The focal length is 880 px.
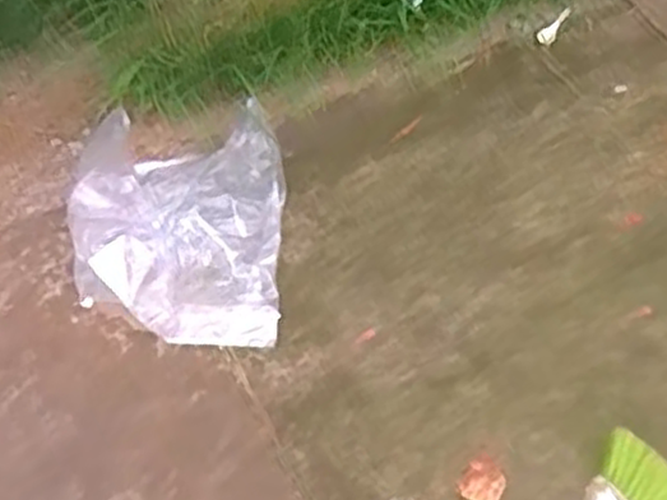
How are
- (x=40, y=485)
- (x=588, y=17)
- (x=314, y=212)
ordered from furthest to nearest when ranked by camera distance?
(x=588, y=17)
(x=314, y=212)
(x=40, y=485)

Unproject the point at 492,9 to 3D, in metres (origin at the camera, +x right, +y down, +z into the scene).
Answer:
(0.305, -0.461, 1.684)

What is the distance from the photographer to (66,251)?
145.2cm

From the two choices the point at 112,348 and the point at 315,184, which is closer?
the point at 112,348

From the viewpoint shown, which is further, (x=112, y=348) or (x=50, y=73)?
(x=50, y=73)

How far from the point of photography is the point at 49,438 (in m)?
1.27

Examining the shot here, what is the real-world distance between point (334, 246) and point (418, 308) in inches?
6.80

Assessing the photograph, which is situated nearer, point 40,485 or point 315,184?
point 40,485

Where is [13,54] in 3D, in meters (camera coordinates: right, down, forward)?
(-0.590, -0.361, 1.621)

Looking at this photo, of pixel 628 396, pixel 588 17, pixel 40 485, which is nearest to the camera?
pixel 40 485

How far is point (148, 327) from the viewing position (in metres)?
1.35

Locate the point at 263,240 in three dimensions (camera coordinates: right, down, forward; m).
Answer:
(-0.115, -0.016, 1.447)

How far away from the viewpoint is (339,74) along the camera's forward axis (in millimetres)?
1641

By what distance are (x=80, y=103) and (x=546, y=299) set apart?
34.92 inches

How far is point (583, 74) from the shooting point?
5.642 feet

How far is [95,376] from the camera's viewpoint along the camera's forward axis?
4.332 feet

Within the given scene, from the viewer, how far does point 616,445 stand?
4.173 feet

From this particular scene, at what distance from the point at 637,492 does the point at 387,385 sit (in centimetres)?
37.9

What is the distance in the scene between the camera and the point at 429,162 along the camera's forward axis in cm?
157.4

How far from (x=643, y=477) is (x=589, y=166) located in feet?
1.93

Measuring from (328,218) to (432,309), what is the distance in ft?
0.78

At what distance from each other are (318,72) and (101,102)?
0.39m

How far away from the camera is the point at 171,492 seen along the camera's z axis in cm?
122.8
